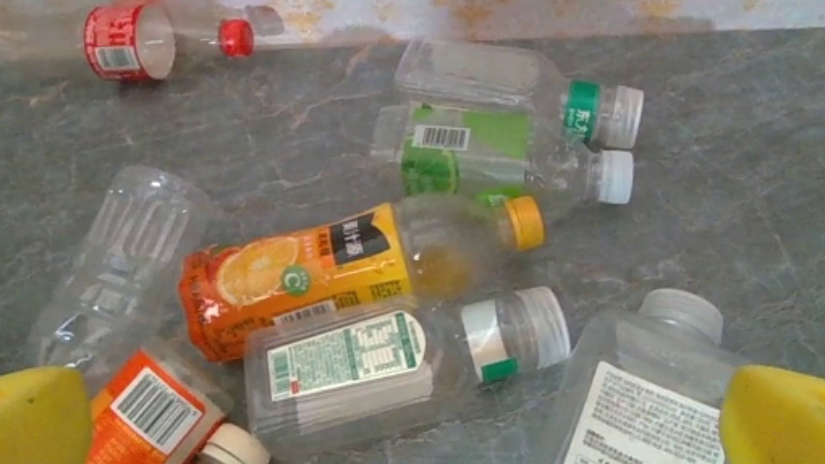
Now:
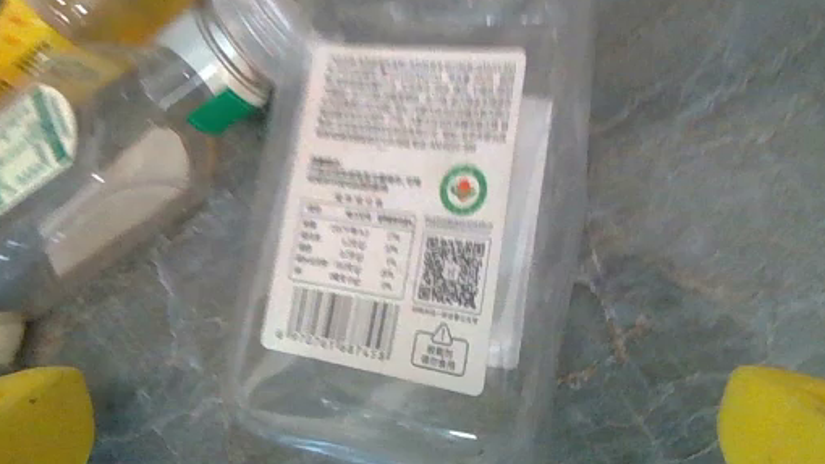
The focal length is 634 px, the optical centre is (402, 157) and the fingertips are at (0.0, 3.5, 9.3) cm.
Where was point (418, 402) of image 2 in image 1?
out of view
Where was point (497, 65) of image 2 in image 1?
[713, 417]
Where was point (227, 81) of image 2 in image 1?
[516, 354]
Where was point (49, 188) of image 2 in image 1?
[396, 380]
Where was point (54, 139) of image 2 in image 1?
[408, 350]
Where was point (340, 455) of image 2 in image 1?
out of view
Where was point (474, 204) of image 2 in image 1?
out of view
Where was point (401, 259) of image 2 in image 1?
out of view
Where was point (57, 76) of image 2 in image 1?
[413, 310]
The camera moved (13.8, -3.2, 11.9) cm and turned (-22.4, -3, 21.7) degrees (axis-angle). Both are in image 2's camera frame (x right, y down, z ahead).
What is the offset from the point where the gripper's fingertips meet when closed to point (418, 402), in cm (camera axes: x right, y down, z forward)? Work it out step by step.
Same point in image 1: out of view, so can't triangulate
Estimated depth ≈ 14.8 cm
Right of the camera = (x − centre x) × depth ÷ focal length = (418 − 402) × 14.8 ÷ 634 = 0.4 cm
Down from the camera = (y − centre y) × depth ÷ focal length = (402 − 157) × 14.8 ÷ 634 = 5.7 cm
From the fingertips = (right, down, depth) − fingertips = (0.4, 5.7, 14.8) − (0.0, 3.5, 9.3) = (0.4, 2.2, 5.5) cm
Between the fingers? no
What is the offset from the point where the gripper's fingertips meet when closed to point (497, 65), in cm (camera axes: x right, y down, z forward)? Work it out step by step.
Same point in image 1: (713, 417)
Lens distortion: small
Corrected for the turn = (713, 417) rotated by (22.4, 3, -21.7) degrees = (768, 30)
Disparity in x = 768 − 497 = 271 px
Pixels from centre = 768 − 402 = 366 px
Depth = (focal length × move right − pixels from centre × move ahead) ÷ disparity = (634 × 13.8 − 366 × 11.9) ÷ 271 = (8749.2 − 4355.4) ÷ 271 = 4393.8 ÷ 271 = 16.2 cm
Right of the camera = (x − centre x) × depth ÷ focal length = (497 − 402) × 16.2 ÷ 634 = 2.4 cm
Down from the camera = (y − centre y) × depth ÷ focal length = (65 − 157) × 16.2 ÷ 634 = -2.4 cm
From the fingertips = (right, down, depth) − fingertips = (2.4, -2.4, 16.2) − (0.0, 3.5, 9.3) = (2.4, -5.9, 6.9) cm
Between the fingers? no
